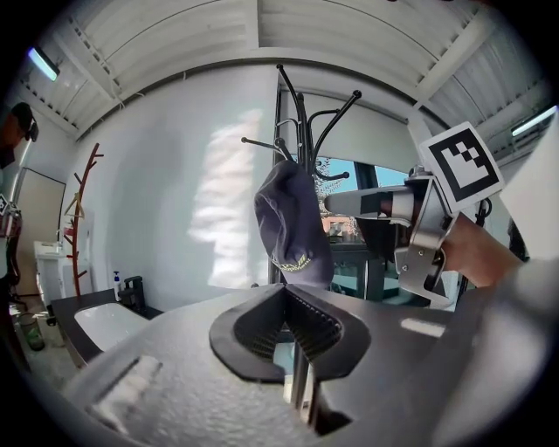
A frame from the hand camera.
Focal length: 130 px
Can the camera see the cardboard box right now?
No

